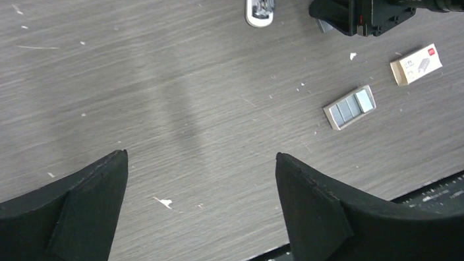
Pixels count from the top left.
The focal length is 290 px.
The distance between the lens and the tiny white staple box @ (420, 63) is 13.4 inches.
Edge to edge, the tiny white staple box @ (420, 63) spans 1.2 inches.
